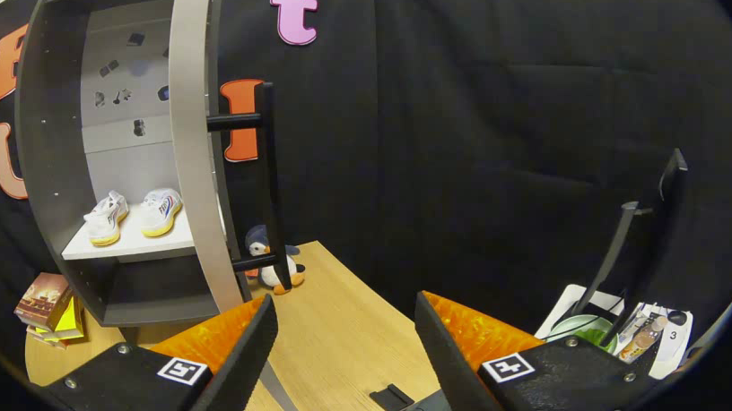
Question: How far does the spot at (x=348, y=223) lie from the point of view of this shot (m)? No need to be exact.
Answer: Roughly 1.33 m

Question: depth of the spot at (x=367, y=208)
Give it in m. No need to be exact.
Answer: Roughly 1.37 m

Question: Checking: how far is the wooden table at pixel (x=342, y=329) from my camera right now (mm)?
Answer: Roughly 635 mm

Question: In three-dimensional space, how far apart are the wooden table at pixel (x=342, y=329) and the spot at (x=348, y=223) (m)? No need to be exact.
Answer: Roughly 0.74 m

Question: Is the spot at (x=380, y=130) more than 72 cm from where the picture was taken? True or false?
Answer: True

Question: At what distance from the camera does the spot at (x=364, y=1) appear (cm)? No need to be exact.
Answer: Roughly 98 cm

